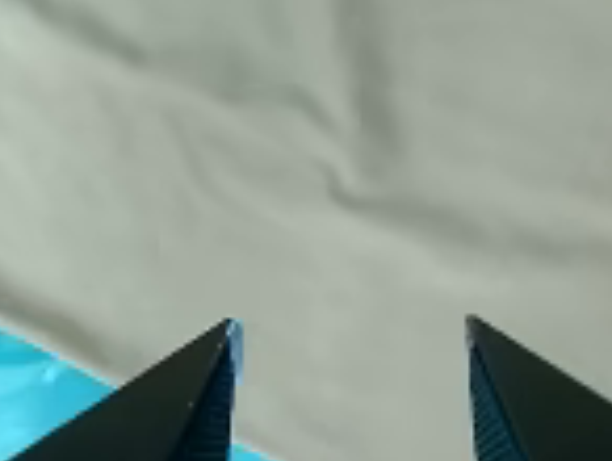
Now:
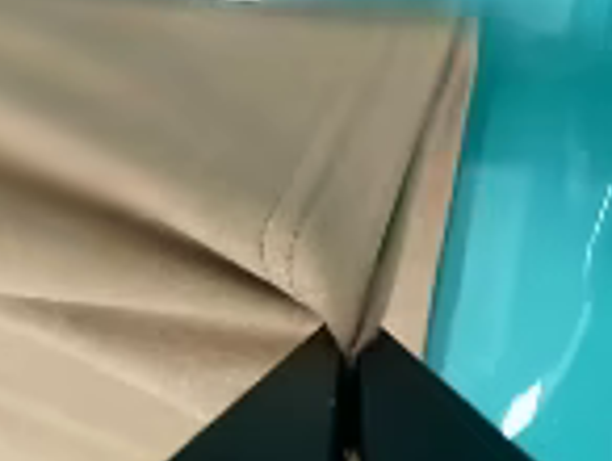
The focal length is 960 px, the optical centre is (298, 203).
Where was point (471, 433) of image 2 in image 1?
on the gripper
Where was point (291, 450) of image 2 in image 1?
on the gripper
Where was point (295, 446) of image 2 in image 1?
on the gripper
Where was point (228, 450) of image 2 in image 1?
on the gripper
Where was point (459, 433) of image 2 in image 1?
on the gripper
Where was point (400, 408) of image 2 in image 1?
on the gripper
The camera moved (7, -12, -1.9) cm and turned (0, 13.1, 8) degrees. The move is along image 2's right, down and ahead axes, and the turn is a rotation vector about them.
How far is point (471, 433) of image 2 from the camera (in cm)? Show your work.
Match in image 1: it moves with the camera, so can't triangulate
Depth ≈ 12.2 cm
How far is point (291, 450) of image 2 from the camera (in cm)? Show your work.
Match in image 1: it moves with the camera, so can't triangulate
Depth ≈ 11.7 cm
